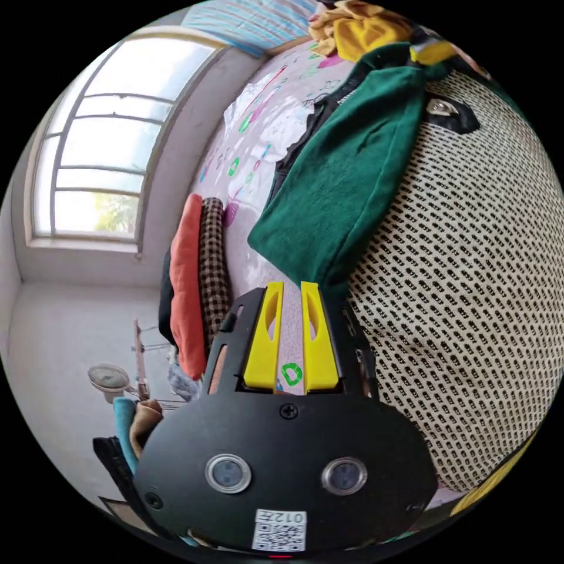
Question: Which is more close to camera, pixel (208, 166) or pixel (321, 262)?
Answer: Pixel (321, 262)

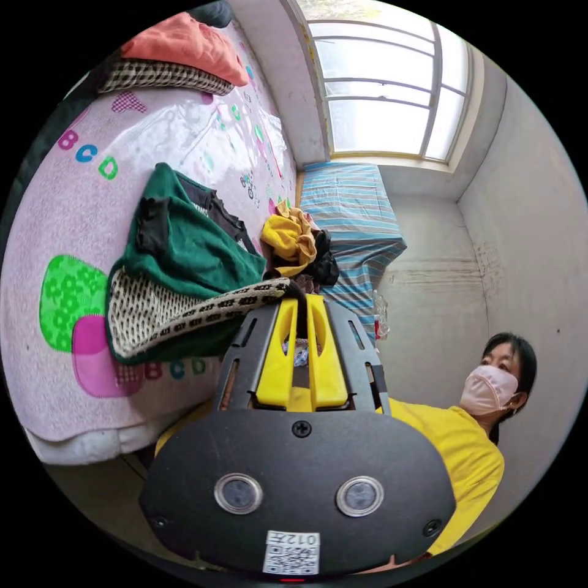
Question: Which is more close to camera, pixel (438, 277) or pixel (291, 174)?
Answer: Pixel (291, 174)

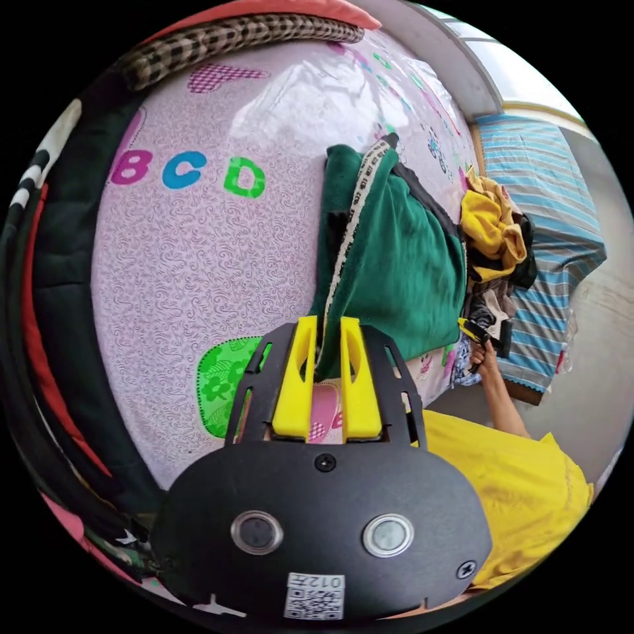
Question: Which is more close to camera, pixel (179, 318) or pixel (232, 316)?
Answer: Pixel (179, 318)

